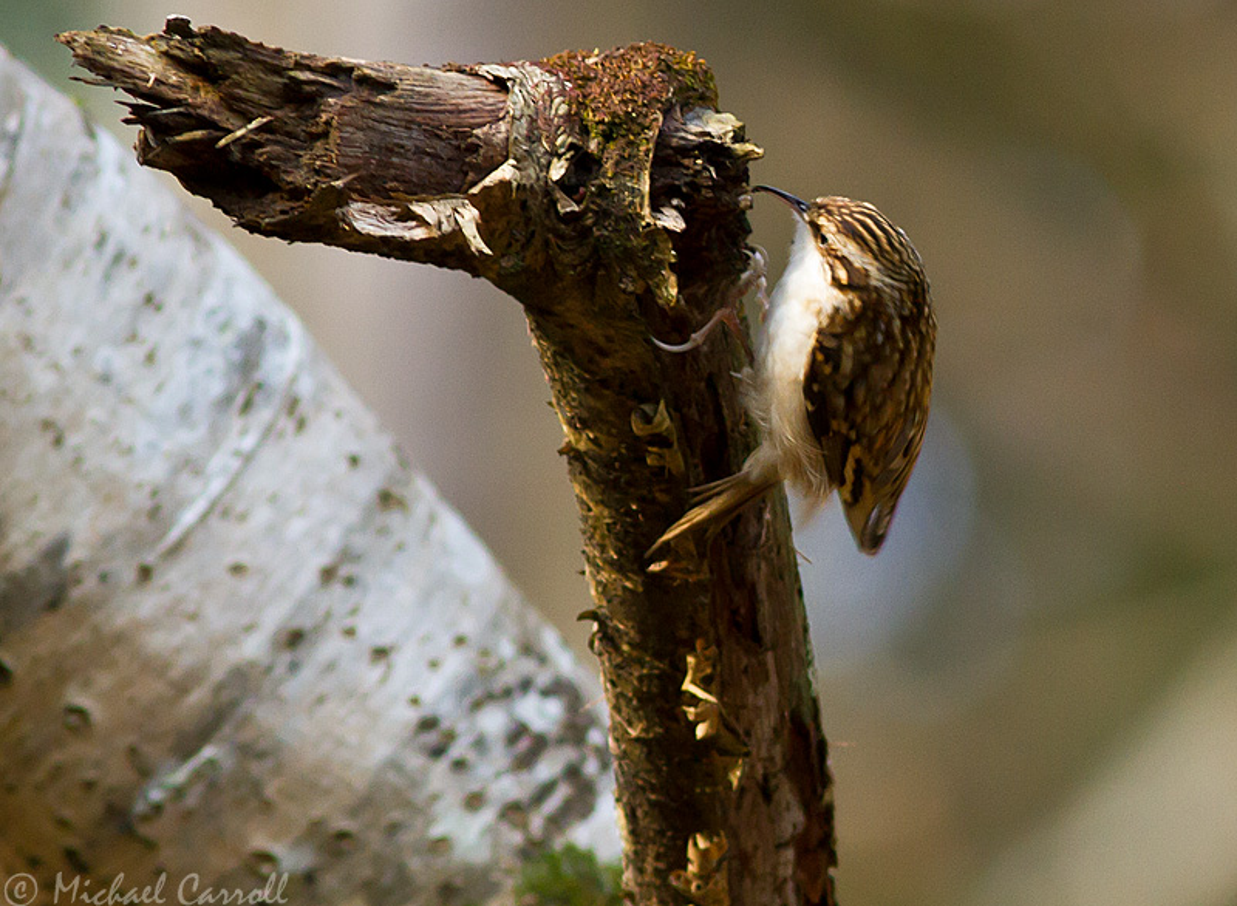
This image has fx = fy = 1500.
**Question:** What distance is the bird at x=834, y=374 from the camera at? Use m.
**Answer:** It's 0.306 m away.

